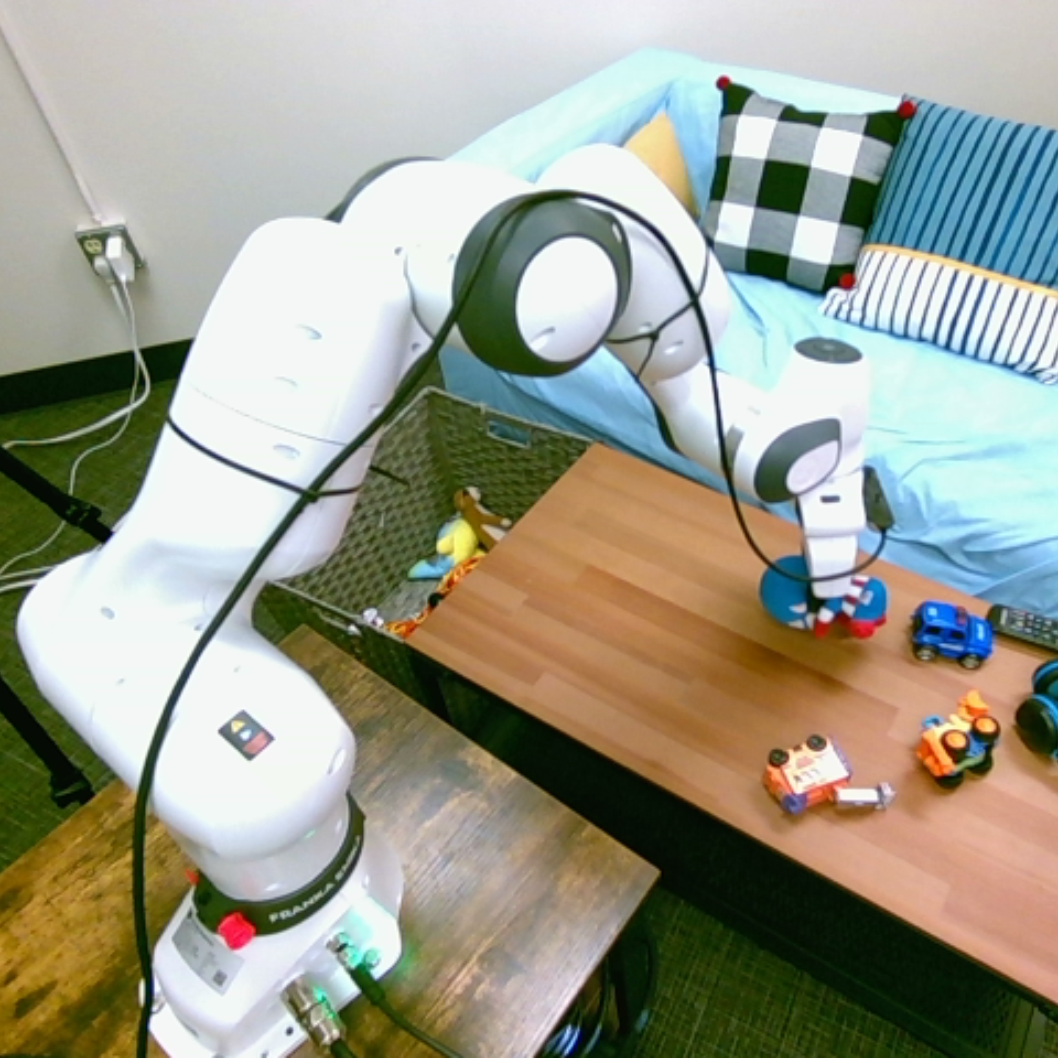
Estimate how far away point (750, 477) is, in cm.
83.2
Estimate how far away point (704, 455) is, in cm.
86.9
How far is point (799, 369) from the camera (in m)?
0.837
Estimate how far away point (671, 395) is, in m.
0.680
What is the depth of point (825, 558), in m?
0.918
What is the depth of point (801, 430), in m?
0.814
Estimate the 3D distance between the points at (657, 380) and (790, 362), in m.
0.246
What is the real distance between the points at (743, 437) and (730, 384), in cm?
7.5
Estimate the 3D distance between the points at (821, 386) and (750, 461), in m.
0.098
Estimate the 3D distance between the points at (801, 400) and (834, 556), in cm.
18.3
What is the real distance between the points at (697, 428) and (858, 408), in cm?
16.0
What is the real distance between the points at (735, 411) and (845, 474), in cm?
15.1
